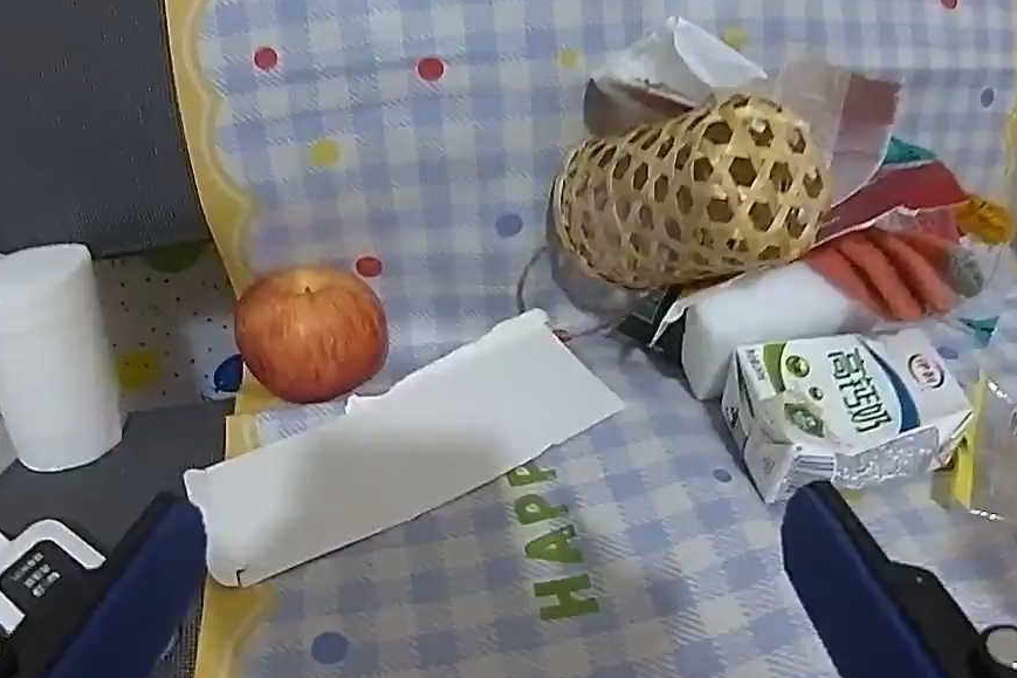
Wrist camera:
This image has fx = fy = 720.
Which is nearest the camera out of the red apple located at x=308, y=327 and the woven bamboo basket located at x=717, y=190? woven bamboo basket
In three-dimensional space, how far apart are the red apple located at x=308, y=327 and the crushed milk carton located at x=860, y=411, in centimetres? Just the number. 26.9
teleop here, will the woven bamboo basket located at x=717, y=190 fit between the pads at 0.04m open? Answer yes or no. No.
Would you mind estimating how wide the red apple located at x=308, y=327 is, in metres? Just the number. 0.081
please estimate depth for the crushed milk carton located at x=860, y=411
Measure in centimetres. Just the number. 29.5
